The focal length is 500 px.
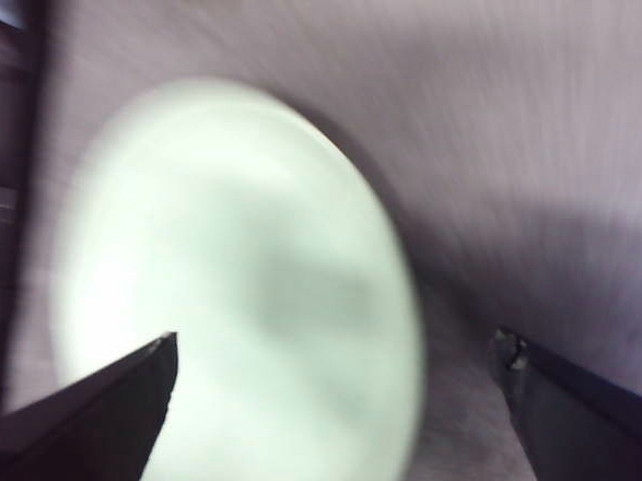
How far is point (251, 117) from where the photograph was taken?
0.208 m

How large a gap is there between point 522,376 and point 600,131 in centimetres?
7.8

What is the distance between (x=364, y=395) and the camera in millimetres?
187

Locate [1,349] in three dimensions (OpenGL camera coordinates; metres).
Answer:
(-0.213, -0.073, -0.340)

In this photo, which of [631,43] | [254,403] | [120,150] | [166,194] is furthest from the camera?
[120,150]

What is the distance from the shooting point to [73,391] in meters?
0.098

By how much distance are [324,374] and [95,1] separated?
0.786ft

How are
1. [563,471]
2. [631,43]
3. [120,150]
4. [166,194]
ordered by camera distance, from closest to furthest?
[563,471]
[631,43]
[166,194]
[120,150]

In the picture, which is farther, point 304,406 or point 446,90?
point 304,406

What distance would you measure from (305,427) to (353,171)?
0.107m

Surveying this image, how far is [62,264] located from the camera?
31.7cm

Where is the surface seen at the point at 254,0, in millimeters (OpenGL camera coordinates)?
(-29, 103, -217)

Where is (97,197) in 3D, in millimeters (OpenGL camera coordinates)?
(-122, 24, -278)

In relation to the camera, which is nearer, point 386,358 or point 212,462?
point 386,358

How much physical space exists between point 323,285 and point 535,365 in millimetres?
100

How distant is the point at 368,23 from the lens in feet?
0.608

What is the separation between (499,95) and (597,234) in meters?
0.053

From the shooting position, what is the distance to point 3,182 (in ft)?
1.029

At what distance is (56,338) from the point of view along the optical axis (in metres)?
0.322

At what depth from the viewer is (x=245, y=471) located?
0.734 ft

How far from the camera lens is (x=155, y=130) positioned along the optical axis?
24.0 centimetres

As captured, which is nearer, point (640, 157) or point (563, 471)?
point (563, 471)

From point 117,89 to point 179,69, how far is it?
51 mm
